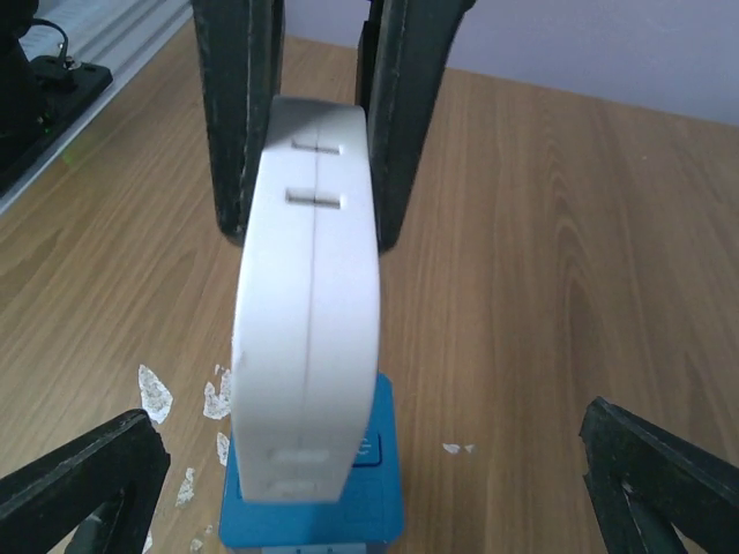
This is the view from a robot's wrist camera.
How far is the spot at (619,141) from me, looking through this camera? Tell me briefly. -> The spot at (619,141) sits about 0.468 m away.
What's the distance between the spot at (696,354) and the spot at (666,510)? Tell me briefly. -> About 0.300 m.
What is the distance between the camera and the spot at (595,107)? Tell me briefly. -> That's 0.505 m.
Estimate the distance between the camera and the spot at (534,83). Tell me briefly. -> Approximately 0.575 m.
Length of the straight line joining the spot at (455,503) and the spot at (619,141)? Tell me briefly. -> 0.412 m or so.
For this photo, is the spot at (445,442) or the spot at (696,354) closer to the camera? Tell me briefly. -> The spot at (445,442), by the look of it.
